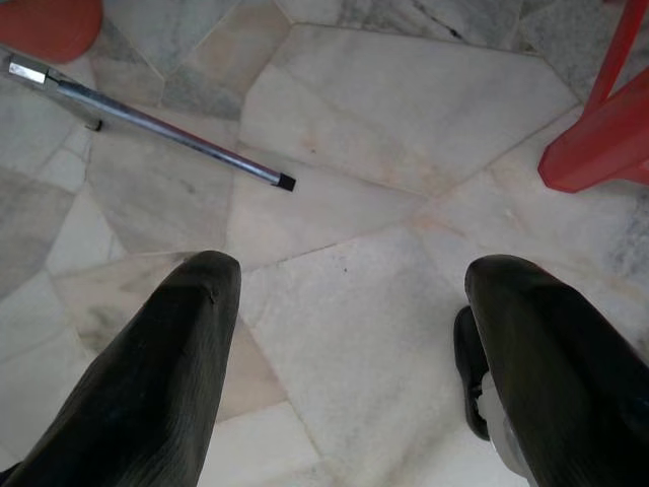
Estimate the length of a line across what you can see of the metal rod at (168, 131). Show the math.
True size ≈ 34.2 cm
Opposite edges: (57, 83), (294, 185)
Size in the image = sqrt((294 - 57)^2 + (185 - 83)^2) = 258 px
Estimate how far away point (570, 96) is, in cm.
61.1
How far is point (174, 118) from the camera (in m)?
0.731
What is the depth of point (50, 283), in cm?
76.6
